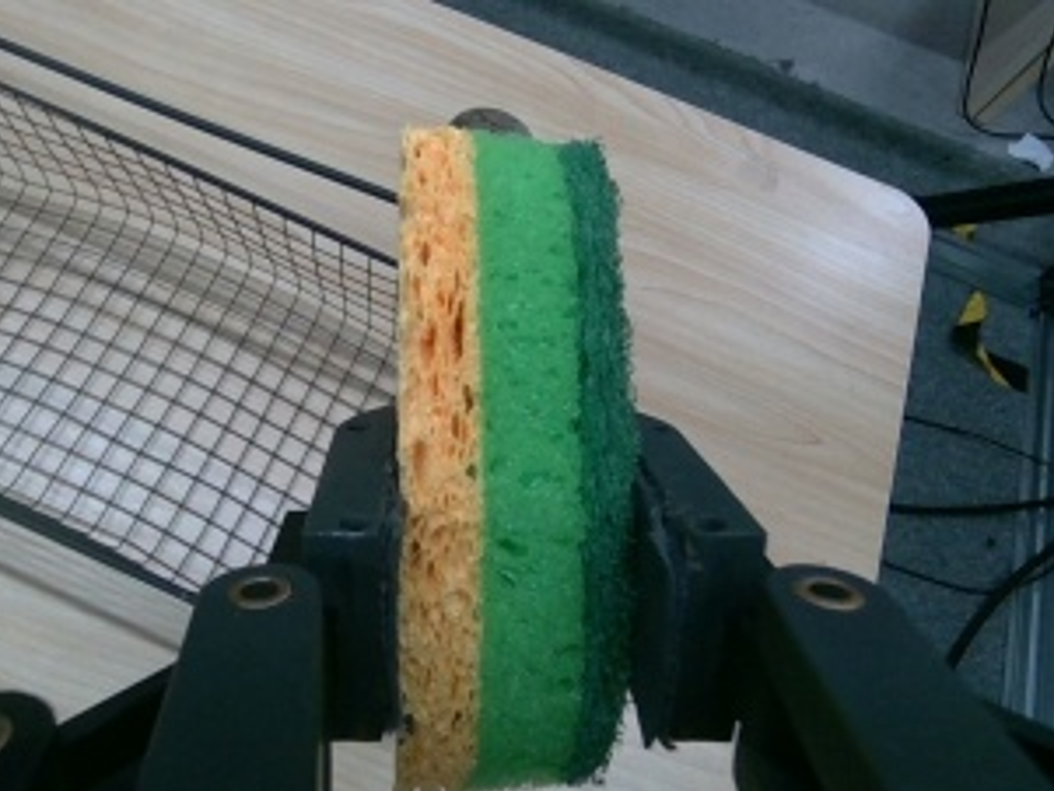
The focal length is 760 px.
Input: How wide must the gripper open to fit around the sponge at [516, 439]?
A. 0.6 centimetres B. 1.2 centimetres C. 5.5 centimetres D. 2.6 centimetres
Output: D.
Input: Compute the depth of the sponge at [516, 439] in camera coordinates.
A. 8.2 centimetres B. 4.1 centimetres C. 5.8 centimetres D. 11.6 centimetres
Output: A.
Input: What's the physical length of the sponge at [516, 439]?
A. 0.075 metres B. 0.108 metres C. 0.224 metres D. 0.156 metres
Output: A.
